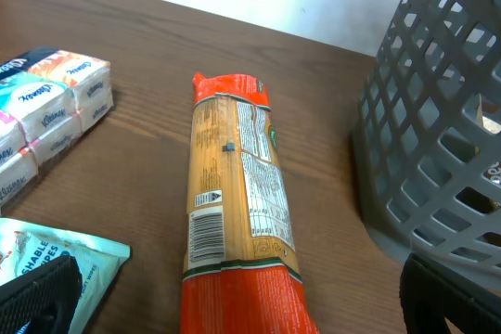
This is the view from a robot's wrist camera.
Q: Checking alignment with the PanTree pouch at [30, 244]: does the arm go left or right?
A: Left
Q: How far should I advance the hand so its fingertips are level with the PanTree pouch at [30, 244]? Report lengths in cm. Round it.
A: 6 cm
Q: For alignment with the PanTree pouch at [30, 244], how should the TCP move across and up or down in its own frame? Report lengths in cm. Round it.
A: Left 11 cm; down 4 cm
